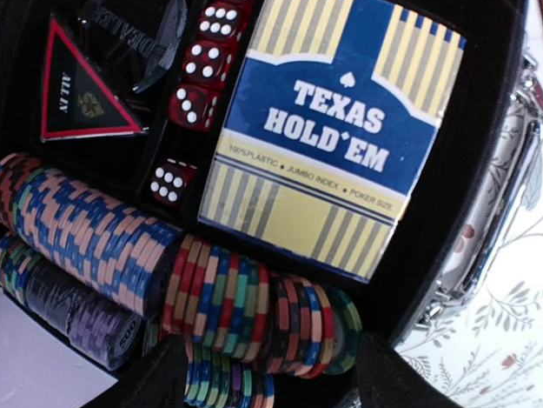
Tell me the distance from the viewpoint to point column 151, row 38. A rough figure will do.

10 cm from the camera.

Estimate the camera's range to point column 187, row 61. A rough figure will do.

I'd say 10 cm.

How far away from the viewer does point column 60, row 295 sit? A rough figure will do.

Approximately 11 cm.

